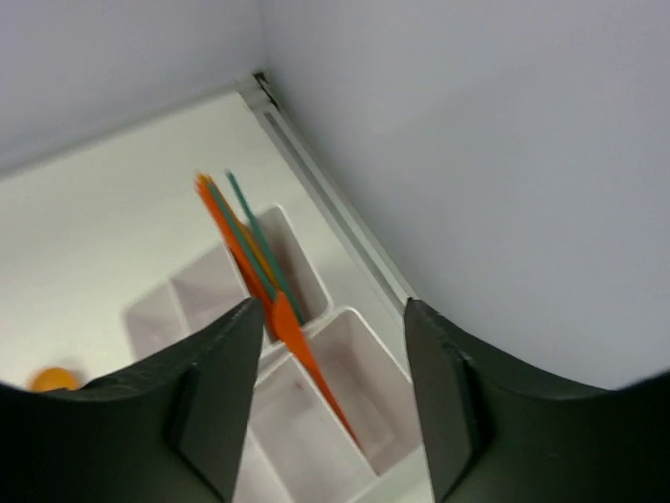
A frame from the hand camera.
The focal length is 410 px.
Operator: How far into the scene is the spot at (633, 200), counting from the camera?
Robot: Roughly 8 inches.
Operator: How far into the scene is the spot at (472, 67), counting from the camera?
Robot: Roughly 10 inches.
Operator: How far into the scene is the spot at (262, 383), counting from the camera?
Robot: Roughly 11 inches.
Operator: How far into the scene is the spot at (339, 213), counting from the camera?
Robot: Roughly 19 inches.
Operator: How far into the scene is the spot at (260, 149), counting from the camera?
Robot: Roughly 19 inches.
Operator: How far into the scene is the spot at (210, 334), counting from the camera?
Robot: Roughly 4 inches.
